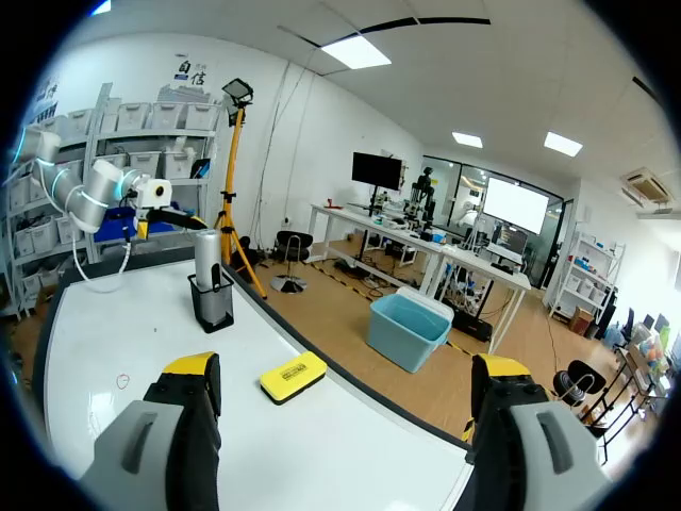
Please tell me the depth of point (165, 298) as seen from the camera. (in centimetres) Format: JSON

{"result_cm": 41.3}

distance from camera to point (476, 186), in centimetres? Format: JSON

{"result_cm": 469.2}

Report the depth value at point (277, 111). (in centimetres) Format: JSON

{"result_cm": 223.8}

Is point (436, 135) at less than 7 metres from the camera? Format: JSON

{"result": true}

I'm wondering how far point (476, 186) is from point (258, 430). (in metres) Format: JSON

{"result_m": 5.958}

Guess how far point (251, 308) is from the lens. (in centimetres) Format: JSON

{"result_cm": 48.6}

